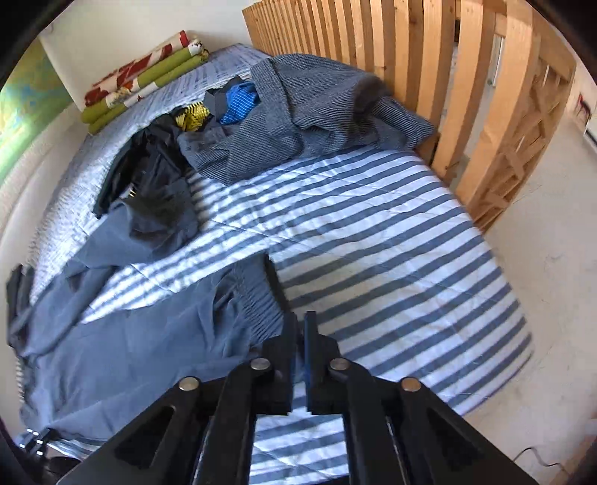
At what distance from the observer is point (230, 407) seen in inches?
2.17

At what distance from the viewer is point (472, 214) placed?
25.7cm

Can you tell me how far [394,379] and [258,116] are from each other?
12.88 inches

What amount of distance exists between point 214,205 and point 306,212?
0.125 m

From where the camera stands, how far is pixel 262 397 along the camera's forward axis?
0.065 meters

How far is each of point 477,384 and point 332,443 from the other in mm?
141

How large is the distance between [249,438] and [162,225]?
28.6 cm

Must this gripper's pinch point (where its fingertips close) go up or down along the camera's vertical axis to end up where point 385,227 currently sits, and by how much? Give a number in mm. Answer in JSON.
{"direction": "up", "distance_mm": 69}

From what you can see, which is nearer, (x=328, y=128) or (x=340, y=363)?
(x=340, y=363)

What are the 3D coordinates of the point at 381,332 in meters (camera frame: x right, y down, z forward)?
(0.072, 0.064, 0.184)

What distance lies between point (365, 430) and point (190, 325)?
19.6 centimetres

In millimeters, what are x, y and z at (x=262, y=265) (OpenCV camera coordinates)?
(-34, 6, 213)

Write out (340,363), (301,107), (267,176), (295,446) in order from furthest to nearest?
(267,176) > (301,107) > (295,446) > (340,363)

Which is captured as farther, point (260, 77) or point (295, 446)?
point (260, 77)

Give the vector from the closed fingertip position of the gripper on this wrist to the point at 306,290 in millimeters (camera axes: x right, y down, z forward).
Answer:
(6, -8, 84)

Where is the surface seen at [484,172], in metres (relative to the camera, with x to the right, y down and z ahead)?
(0.211, -0.099, 0.184)

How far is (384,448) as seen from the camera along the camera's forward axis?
1.59 inches

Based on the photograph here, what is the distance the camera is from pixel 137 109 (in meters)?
0.764

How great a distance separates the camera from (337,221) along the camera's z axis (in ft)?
0.783

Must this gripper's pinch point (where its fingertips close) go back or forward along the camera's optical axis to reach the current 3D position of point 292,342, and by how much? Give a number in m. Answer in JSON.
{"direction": "back", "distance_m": 0.036}

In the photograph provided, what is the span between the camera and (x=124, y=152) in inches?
13.29

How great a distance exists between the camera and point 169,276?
25.1cm

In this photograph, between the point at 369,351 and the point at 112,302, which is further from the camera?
the point at 112,302

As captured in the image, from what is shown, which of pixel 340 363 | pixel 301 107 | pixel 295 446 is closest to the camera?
pixel 340 363

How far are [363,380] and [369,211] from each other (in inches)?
7.87

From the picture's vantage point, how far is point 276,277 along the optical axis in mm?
213

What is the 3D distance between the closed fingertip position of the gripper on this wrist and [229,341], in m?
0.090
